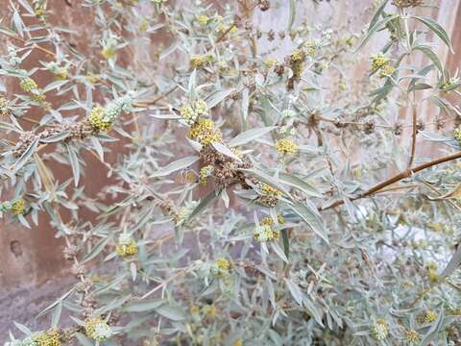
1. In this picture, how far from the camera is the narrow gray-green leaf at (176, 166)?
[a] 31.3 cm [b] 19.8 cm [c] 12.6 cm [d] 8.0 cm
[a]
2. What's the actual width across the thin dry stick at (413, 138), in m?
0.002 m
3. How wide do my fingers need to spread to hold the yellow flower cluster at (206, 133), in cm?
1.6 cm
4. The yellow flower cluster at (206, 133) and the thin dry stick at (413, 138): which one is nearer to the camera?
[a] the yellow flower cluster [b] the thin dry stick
[a]
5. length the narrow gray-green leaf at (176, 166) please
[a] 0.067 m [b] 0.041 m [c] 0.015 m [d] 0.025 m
[d]
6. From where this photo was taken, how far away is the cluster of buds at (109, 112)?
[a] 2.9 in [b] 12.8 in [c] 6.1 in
[b]
